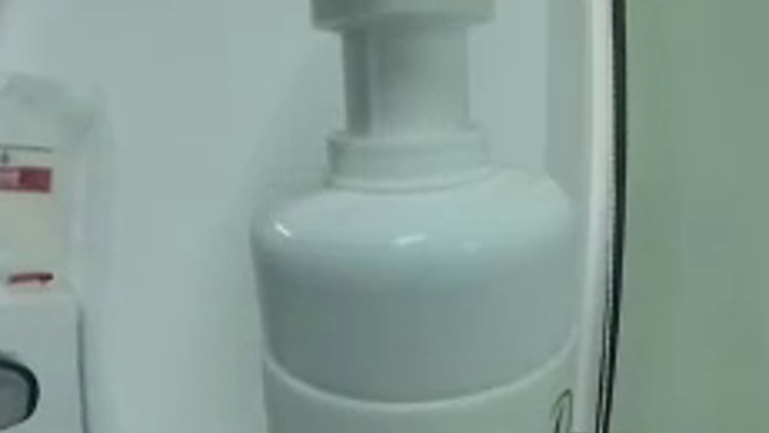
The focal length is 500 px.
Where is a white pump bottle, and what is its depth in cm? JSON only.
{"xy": [417, 284], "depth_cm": 5.7}
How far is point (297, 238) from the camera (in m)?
0.063
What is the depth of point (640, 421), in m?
0.491
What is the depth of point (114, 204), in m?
0.878
